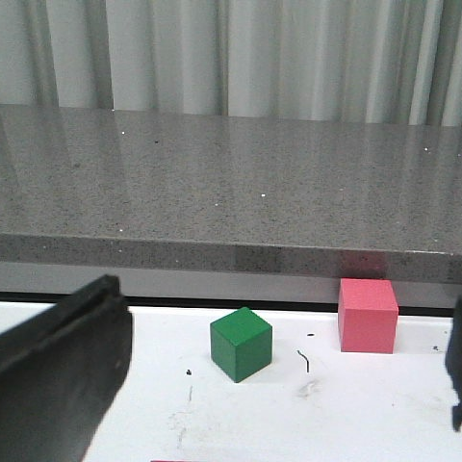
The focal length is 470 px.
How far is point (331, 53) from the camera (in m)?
1.04
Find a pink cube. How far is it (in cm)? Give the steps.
Location: (367, 303)
Edge pixels: (366, 351), (369, 279)
Apparent span = √((369 − 366)² + (351 − 279)²) = 72 px
Actual span ≈ 8.1 cm
Distance from the camera = focal length × actual span / apparent span = 470 × 8.1 / 72 = 52.9 cm
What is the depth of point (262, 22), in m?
1.02
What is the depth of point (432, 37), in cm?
102.3
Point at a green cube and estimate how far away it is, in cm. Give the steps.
Location: (240, 336)
Edge pixels: (228, 315), (256, 371)
Apparent span = √((256 − 228)² + (371 − 315)²) = 63 px
Actual span ≈ 6.5 cm
Distance from the camera = focal length × actual span / apparent span = 470 × 6.5 / 63 = 48.5 cm
